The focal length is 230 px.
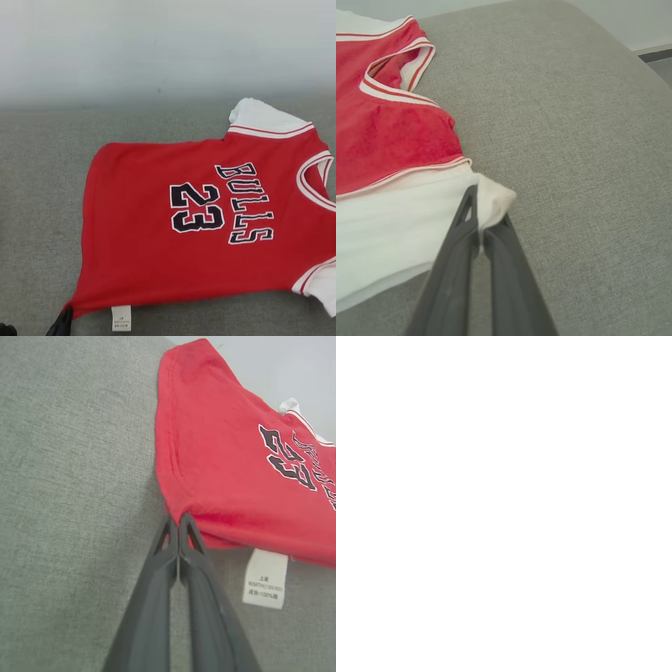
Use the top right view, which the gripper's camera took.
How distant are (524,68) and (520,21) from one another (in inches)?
5.05

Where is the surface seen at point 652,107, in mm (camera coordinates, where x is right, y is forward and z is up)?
(158, 255, 64)

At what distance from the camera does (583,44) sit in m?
0.320

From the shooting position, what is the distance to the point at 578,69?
0.932ft

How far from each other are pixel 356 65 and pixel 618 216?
32.3 centimetres

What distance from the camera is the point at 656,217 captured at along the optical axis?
0.189 m

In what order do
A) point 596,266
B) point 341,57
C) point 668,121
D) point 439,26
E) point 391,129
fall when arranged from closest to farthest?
point 596,266
point 391,129
point 668,121
point 341,57
point 439,26

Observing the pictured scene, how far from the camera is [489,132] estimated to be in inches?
8.72

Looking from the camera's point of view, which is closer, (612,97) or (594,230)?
(594,230)

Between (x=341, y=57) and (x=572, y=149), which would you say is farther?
(x=341, y=57)

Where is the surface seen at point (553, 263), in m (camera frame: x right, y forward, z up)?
(0.037, 0.167, -0.071)

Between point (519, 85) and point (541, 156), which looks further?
point (519, 85)

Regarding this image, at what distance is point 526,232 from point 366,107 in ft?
0.632

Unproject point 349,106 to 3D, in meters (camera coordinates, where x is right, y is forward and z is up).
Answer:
(-0.155, 0.223, 0.062)

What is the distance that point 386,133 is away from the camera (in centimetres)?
20.4

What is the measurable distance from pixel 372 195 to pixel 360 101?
114mm

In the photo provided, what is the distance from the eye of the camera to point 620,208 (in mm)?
191

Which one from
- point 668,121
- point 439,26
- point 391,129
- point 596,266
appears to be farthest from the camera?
point 439,26

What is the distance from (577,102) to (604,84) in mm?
48

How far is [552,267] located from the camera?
0.166 meters

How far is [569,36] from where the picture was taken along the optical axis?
13.07 inches

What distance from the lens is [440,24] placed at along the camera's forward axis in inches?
13.97

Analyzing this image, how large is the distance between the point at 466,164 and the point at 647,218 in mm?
155
